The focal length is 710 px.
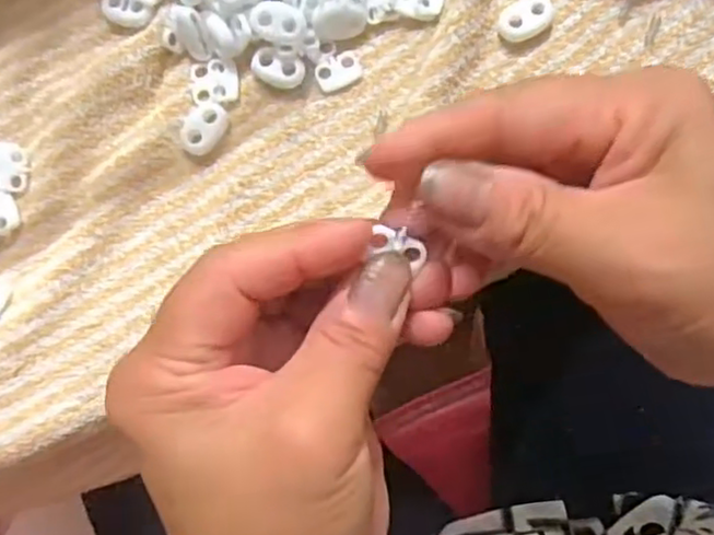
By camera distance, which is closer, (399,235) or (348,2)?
(399,235)

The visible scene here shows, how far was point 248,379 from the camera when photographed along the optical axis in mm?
185

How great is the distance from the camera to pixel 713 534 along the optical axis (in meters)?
0.265

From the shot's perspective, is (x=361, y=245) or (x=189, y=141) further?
(x=189, y=141)

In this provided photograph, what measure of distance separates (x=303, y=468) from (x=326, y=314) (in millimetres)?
43

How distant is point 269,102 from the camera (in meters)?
0.296

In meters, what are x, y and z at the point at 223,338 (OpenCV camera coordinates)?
(-0.034, 0.018, 0.182)

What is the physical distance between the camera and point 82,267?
0.293 metres

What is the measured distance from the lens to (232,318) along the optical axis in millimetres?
181

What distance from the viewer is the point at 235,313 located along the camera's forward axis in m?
0.181

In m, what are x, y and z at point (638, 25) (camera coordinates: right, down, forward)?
(0.113, -0.097, 0.284)

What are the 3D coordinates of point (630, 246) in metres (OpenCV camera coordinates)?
(0.063, -0.005, 0.162)

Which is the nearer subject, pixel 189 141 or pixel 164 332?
pixel 164 332

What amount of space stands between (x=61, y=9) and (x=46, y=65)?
0.026 metres

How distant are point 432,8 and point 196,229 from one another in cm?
13.2

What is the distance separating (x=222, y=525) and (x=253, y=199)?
0.148m

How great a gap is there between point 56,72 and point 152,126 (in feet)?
0.165

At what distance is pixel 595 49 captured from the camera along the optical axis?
0.285 m

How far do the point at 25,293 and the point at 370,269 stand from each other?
0.569 feet

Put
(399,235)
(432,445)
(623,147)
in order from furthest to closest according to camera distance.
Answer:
(432,445) → (399,235) → (623,147)

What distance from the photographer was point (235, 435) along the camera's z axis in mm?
170

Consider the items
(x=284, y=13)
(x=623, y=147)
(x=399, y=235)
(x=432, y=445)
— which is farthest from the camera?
(x=432, y=445)

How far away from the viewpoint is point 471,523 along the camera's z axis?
31.8 centimetres
